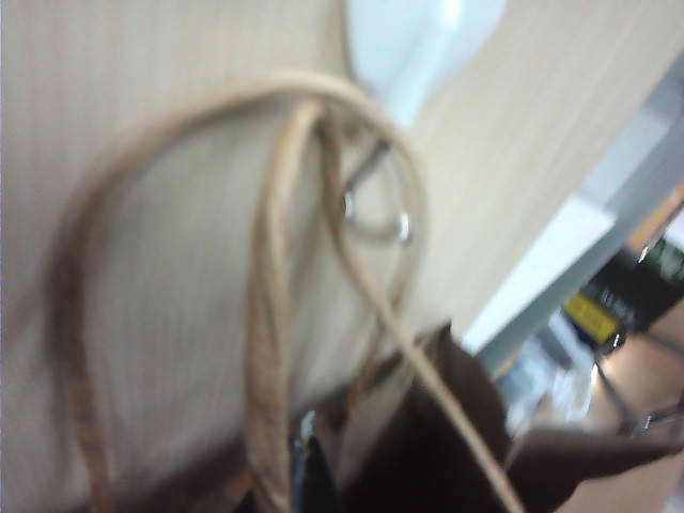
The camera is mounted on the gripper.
Operator: From this vantage point, how far off is the board at (161, 64)? Give it in cm. A rough figure will do. Format: JSON
Robot: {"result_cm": 6}
Operator: From this vantage point, how far off is the point at (473, 83)? Give it in cm. A rough figure will do. Format: JSON
Robot: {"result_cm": 9}
Operator: From this vantage point, how far off is the metal hook at (350, 204)? Give it in cm. A rough figure will do. Format: JSON
Robot: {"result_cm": 10}
Operator: From this vantage point, how far off is the point at (457, 21)? Give it in cm. A rough figure will do. Format: JSON
Robot: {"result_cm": 7}
